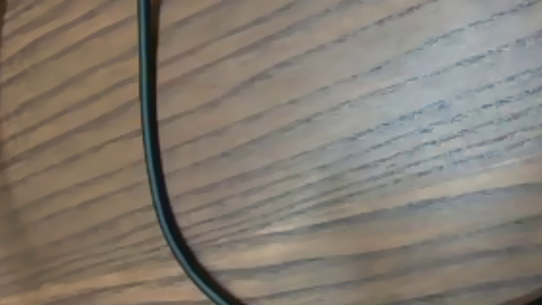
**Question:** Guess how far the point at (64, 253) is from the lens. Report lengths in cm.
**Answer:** It's about 23.9 cm away.

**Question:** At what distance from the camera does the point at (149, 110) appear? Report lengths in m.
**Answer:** Looks like 0.222 m.

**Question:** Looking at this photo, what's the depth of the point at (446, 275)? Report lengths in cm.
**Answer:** Its depth is about 18.7 cm.

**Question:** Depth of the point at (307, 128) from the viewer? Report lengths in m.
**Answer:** Roughly 0.202 m from the viewpoint.

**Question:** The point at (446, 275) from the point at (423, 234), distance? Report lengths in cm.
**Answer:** 1.4 cm or so.

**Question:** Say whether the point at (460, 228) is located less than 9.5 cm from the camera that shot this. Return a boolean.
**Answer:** false

